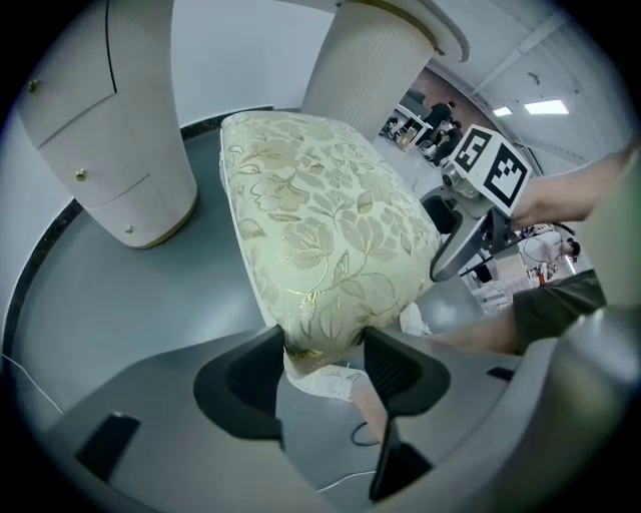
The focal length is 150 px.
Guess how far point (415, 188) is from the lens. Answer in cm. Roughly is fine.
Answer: Close to 189cm.
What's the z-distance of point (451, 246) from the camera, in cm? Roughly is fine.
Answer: It's 14cm away.
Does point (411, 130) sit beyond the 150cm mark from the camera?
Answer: yes
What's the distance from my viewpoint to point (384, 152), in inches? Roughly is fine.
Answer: 81in.
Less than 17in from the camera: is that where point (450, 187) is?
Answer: yes
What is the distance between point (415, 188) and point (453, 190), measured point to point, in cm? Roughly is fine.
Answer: Around 223cm, point to point.
